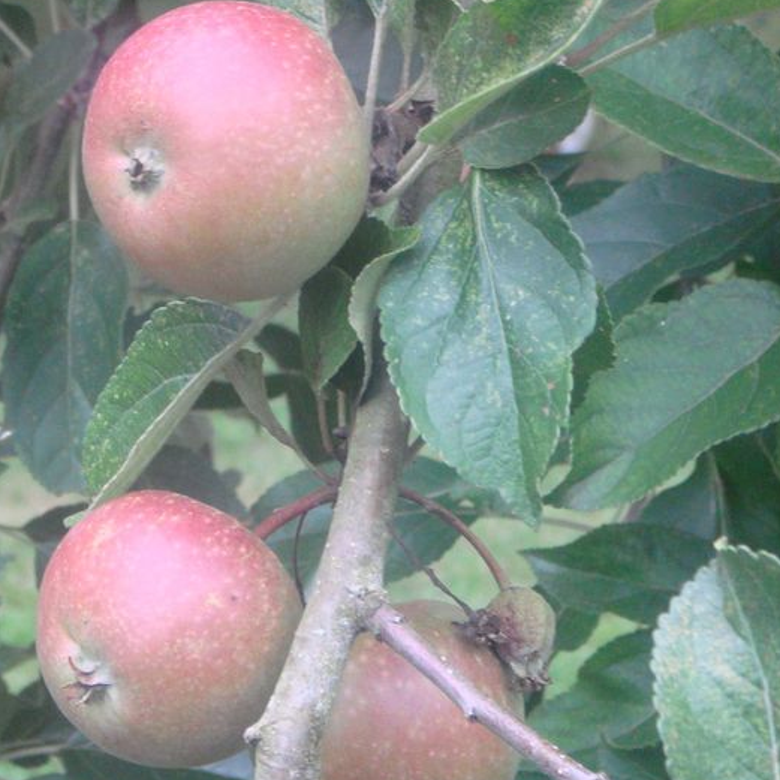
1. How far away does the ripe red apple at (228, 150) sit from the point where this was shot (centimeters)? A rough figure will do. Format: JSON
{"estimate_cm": 51}
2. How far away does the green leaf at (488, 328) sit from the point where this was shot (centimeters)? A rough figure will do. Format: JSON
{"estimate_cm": 51}
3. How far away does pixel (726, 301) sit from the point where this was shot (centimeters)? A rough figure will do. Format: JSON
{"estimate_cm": 63}
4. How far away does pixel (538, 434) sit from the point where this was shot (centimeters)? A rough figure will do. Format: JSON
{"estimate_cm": 49}
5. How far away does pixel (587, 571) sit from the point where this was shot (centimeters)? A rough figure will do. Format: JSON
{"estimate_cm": 66}
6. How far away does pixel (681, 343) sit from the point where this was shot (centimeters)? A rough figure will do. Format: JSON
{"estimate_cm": 61}
